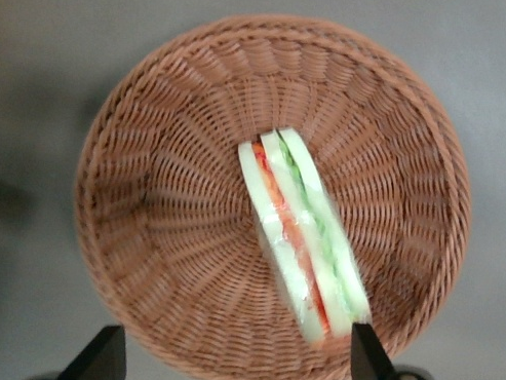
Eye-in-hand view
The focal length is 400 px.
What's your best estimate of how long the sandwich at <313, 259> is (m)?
0.150 metres

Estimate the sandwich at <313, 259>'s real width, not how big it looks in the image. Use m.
0.050 metres

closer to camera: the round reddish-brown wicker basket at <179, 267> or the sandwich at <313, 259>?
the sandwich

